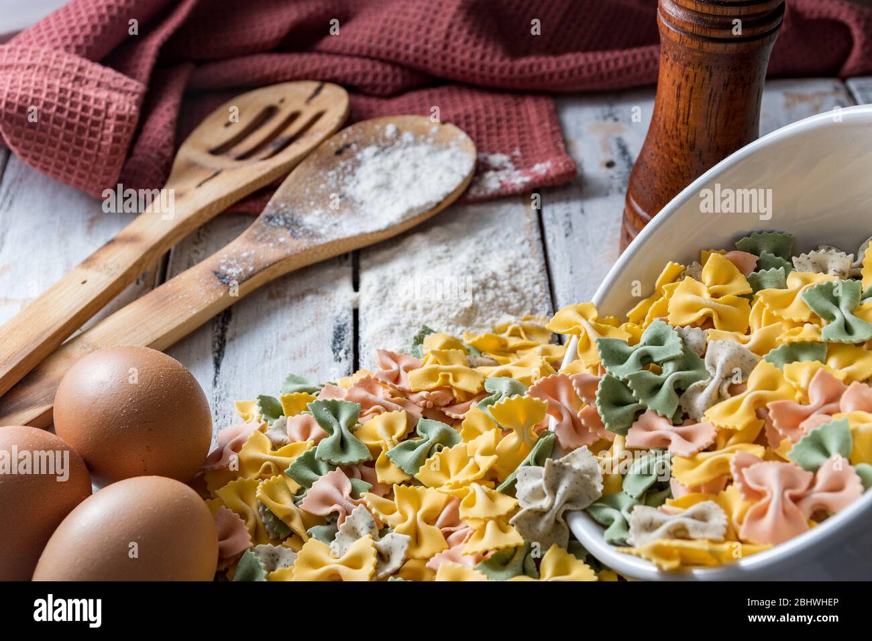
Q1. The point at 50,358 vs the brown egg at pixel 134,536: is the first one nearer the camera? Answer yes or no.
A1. no

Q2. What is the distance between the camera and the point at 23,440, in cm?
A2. 43.5 cm

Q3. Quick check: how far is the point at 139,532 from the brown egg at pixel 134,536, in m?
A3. 0.002 m

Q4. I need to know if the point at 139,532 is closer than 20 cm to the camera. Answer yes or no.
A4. no

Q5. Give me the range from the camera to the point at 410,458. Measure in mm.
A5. 472 mm

